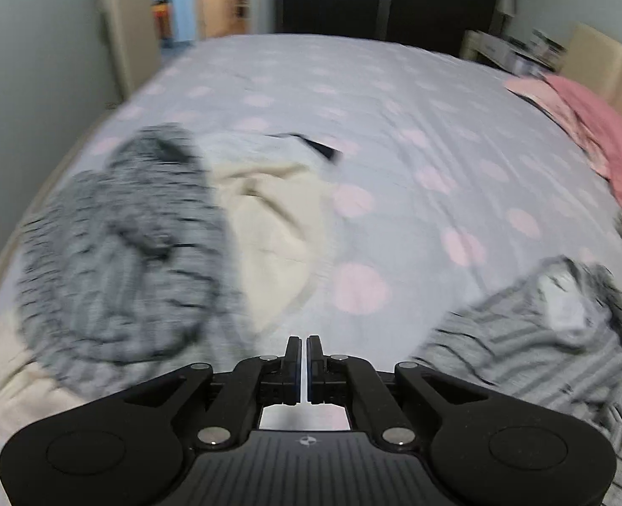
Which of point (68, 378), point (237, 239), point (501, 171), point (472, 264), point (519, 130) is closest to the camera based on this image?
point (68, 378)

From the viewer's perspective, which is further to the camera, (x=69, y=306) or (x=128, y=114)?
(x=128, y=114)

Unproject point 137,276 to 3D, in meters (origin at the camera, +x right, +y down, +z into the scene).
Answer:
(-0.138, 0.017, 0.225)

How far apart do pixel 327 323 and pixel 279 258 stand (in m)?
0.08

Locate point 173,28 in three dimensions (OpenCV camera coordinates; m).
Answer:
(-1.488, -2.496, 2.587)

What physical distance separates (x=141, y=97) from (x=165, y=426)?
0.94m

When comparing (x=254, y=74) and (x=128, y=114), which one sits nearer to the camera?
(x=128, y=114)

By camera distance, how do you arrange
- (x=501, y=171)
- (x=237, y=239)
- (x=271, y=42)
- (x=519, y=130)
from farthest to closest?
(x=271, y=42), (x=519, y=130), (x=501, y=171), (x=237, y=239)

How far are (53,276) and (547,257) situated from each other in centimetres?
66.3

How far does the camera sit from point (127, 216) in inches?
9.89

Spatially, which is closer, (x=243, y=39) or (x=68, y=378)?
(x=68, y=378)

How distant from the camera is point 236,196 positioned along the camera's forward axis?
0.39 meters

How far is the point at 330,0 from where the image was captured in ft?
5.55

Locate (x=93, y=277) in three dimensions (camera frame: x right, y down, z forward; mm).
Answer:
(-185, 18, 224)

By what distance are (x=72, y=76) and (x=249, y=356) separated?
1.74 metres

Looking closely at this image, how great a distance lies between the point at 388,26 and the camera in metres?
1.82

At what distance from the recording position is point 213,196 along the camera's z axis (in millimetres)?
307

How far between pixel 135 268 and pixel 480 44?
231.6 centimetres

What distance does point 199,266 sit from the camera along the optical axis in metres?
0.26

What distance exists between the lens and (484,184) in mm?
521

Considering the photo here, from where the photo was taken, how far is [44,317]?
20.7cm

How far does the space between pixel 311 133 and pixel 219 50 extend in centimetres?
76.5

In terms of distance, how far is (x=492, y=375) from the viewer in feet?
0.94
